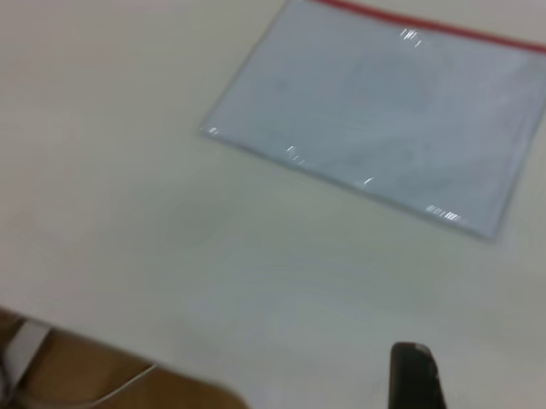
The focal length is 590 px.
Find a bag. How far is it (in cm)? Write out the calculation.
Pixel: (392, 119)
Edge pixels: (258, 45), (529, 145)
Span in the image = √((529 - 258)² + (145 - 45)²) = 289 px
True span ≈ 30.8 cm
Depth = focal length · true span / span in the image = 590 · 30.8 / 289 = 62.9 cm
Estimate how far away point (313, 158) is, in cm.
59.4
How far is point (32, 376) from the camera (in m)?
1.300
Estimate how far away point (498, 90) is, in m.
0.624
